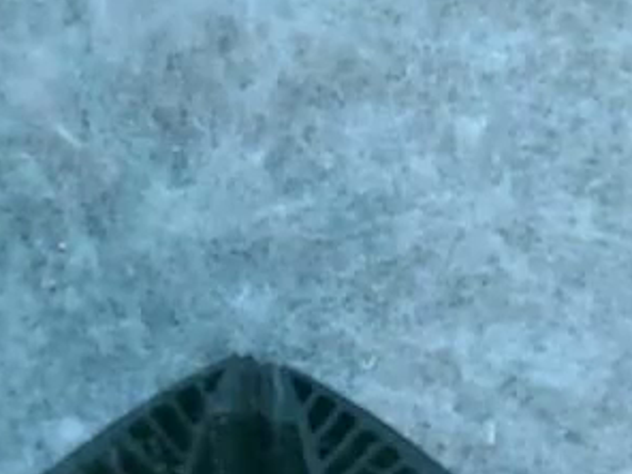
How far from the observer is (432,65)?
13.4cm

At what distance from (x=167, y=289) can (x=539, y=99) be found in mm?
58

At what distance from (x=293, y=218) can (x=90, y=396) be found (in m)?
0.037

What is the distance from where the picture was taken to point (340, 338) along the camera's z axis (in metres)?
0.132

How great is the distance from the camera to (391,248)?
0.132 meters

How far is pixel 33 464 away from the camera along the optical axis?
13.3 cm

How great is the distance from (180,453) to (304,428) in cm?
1.4

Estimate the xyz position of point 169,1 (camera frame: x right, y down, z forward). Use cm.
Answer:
(-2.1, -3.4, 13.9)

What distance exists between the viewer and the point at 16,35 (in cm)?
14.0

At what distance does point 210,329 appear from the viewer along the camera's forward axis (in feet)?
0.437

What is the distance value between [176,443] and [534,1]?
0.252 feet

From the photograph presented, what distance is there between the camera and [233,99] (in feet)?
0.447

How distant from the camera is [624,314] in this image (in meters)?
0.129

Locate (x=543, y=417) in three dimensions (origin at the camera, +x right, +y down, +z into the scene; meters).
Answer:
(0.030, 0.024, 0.128)

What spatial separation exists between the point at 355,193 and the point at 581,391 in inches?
1.58

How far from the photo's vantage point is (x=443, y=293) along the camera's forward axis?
131 mm

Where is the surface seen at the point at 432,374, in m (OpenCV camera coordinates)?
(0.016, 0.018, 0.130)

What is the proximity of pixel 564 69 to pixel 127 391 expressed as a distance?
0.246 ft
